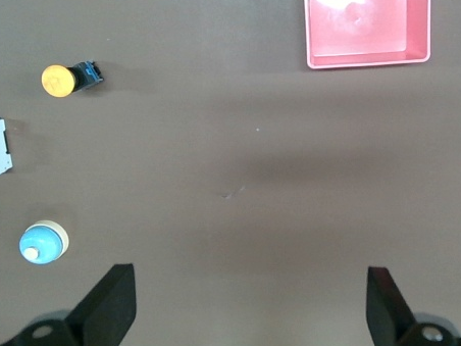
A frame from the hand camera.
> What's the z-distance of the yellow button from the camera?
18.6 inches
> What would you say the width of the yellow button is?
1.6 inches
